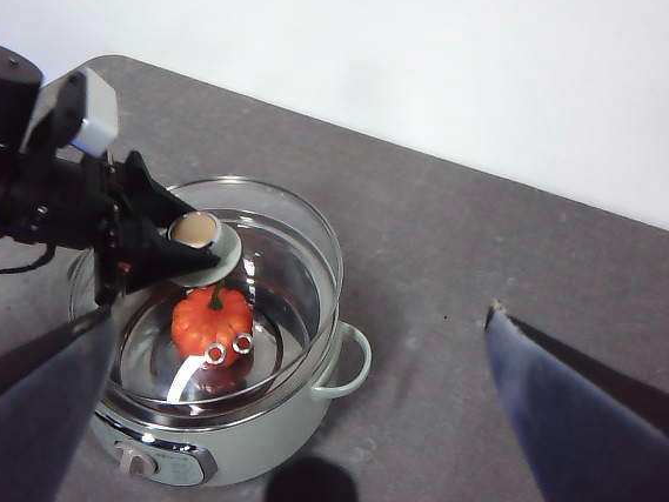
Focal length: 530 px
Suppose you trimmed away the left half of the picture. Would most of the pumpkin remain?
no
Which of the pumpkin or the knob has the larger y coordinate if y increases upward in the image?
the pumpkin
